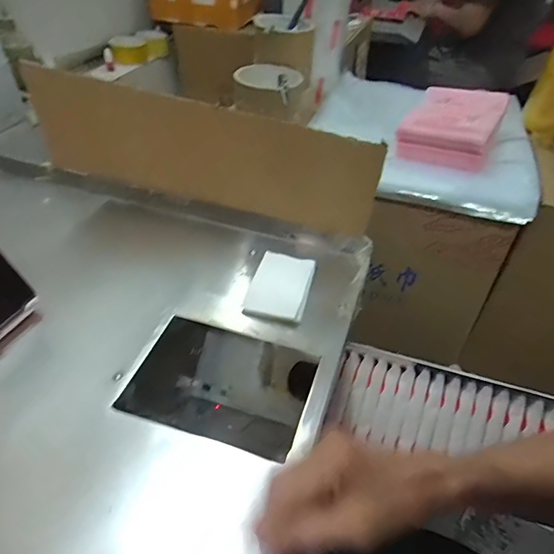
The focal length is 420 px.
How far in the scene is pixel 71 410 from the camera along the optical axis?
656 millimetres

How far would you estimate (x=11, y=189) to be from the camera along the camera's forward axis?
64.6 cm

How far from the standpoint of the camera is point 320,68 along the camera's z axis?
0.75 metres

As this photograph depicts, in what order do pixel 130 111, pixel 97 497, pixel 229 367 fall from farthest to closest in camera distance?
pixel 97 497, pixel 229 367, pixel 130 111

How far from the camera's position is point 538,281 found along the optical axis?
0.62m

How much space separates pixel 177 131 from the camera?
0.55m

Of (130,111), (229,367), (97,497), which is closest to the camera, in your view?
(130,111)

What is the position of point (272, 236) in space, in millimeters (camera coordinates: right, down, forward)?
(-6, -56, 593)

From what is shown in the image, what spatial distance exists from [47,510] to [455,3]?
201.9 cm

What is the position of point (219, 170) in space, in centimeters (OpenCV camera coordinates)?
(-7.4, -13.8, 55.5)

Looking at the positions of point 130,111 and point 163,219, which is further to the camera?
point 163,219

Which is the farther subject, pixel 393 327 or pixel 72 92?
pixel 393 327

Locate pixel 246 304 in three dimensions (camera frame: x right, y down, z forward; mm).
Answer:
(-35, 32, 495)

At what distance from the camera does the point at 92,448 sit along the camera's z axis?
2.183ft

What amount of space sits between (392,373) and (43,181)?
1.879 feet

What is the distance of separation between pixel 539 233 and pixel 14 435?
0.78 m

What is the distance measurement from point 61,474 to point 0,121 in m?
0.62

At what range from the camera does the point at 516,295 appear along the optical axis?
0.65 metres

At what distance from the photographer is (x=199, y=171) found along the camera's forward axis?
56.8 cm

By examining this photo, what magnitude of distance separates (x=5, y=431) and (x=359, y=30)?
1.20 m

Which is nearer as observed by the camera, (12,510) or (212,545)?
(12,510)

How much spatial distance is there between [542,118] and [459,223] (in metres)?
0.37

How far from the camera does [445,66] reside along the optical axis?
1493mm
